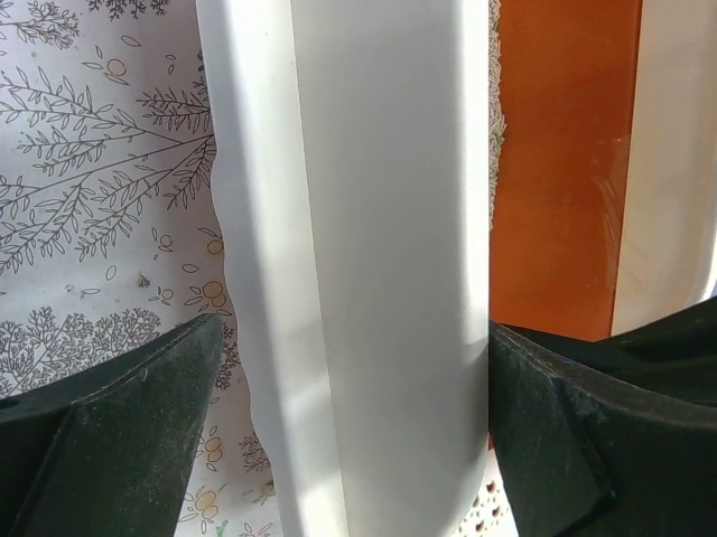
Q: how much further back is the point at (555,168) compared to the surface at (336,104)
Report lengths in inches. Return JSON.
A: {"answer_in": 8.5}
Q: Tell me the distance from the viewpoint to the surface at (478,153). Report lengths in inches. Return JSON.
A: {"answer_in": 4.1}
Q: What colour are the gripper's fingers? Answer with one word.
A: Black
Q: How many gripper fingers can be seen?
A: Two
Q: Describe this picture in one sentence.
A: A close-up from a gripper's camera shows a smooth white object between two dark fingers, with a surface printed with leafy branches on the left and an orange-brown panel on the right.
